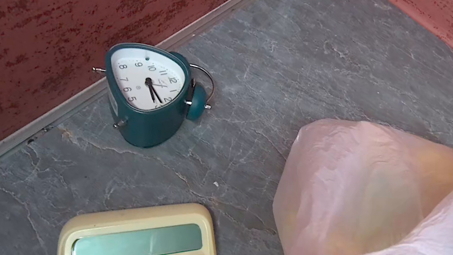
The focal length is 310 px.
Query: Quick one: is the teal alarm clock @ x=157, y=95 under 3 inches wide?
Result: No.
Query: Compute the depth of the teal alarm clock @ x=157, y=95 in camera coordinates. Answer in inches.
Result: It's roughly 11.7 inches from the lens.
